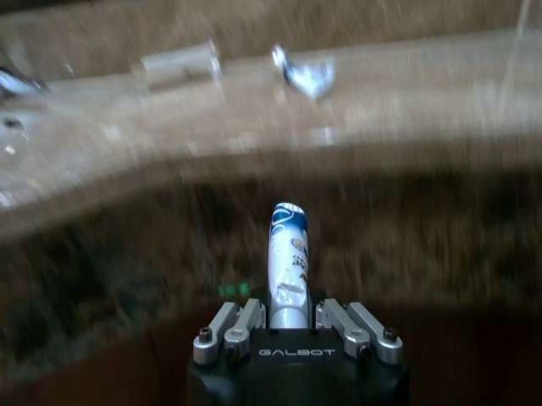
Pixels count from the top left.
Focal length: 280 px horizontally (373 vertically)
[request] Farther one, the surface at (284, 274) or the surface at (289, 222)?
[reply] the surface at (289, 222)
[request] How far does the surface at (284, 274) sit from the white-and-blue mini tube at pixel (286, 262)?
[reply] 10 mm
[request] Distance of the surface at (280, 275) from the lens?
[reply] 211 mm
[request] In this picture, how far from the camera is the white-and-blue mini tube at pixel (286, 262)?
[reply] 220 mm
